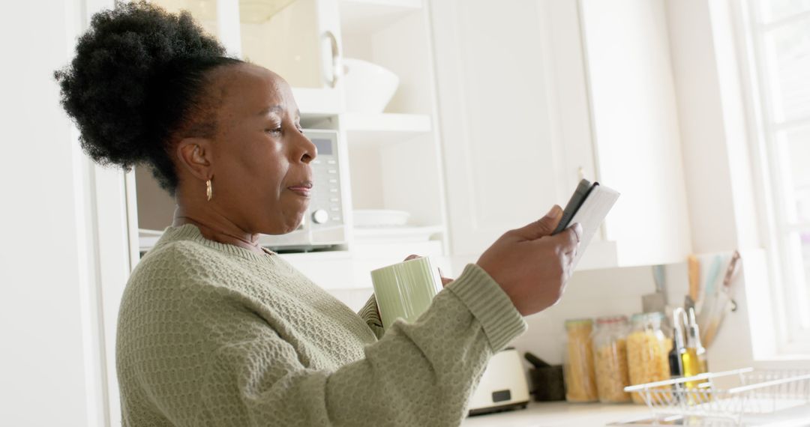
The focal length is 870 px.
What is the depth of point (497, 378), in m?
2.564
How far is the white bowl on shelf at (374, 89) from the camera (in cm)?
240.2
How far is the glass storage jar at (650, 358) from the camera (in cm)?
251.2
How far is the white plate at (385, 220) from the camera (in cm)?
236.3
